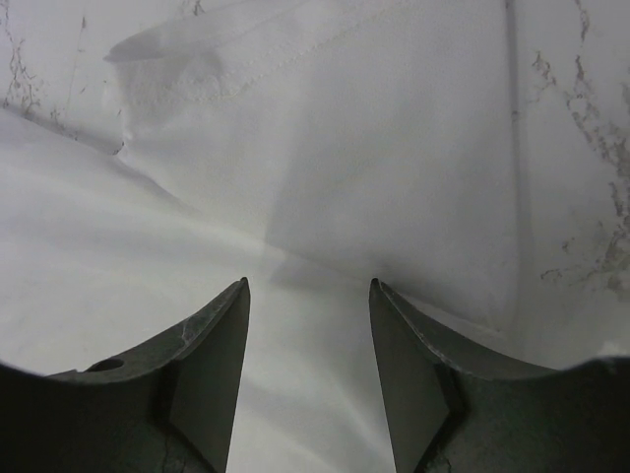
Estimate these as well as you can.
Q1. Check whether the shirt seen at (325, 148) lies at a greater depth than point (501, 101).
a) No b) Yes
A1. b

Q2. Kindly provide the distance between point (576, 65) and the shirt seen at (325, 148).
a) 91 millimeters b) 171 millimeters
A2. a

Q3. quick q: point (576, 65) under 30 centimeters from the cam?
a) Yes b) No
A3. a

